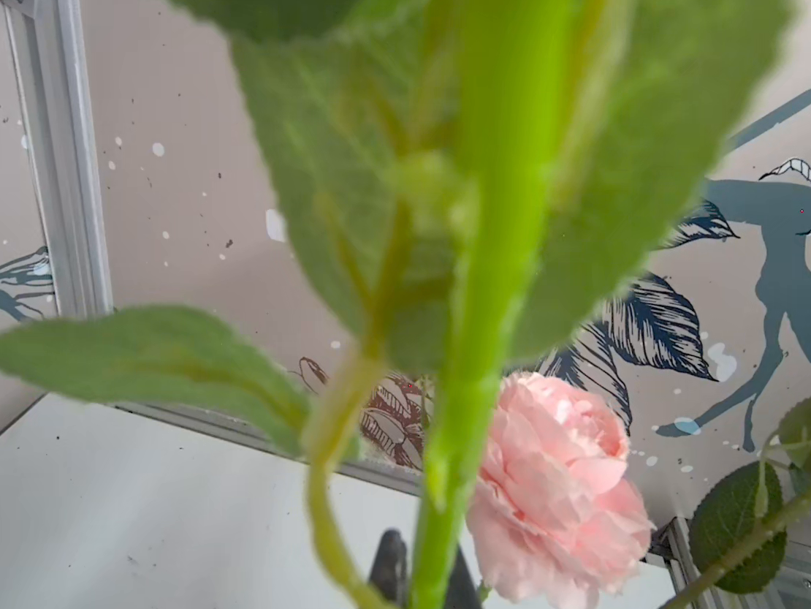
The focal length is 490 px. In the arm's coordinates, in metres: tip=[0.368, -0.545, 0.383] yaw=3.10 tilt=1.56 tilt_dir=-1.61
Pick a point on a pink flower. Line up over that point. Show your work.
Pink flower: at (557, 515)
Where the gripper would land: (410, 554)
Gap right in the image ≈ 0.055 m
Gap up in the image ≈ 0.047 m
Image right, in the arm's axes = (cos(yaw), sin(yaw)) = (cos(3.10), sin(3.10)) = (-0.999, 0.042)
Image up, in the arm's axes = (-sin(yaw), cos(yaw)) = (-0.042, -0.999)
Move = gap right × image right + gap up × image up = 0.055 × (-0.999, 0.042) + 0.047 × (-0.042, -0.999) = (-0.057, -0.045) m
Target = tip + move = (0.368, -0.545) + (-0.057, -0.045) = (0.311, -0.590) m
Distance to move = √((-0.057)² + (-0.045)²) = 0.073 m
Lined up to begin with (within 0.02 m)? 0.073 ≥ 0.02, so no
